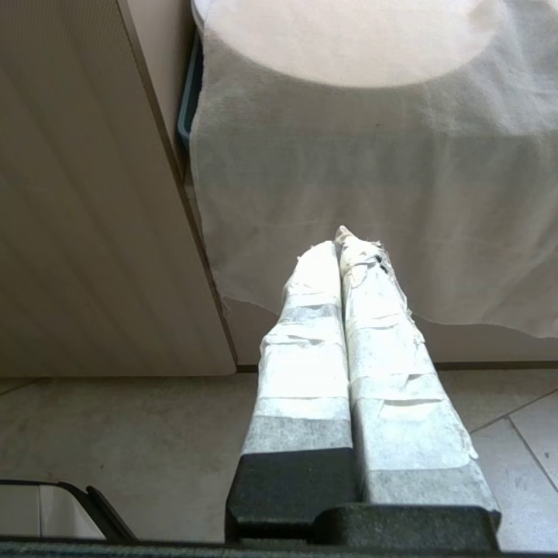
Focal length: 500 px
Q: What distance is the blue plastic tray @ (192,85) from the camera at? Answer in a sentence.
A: The distance between the camera and the blue plastic tray @ (192,85) comes out to 14.5 inches.
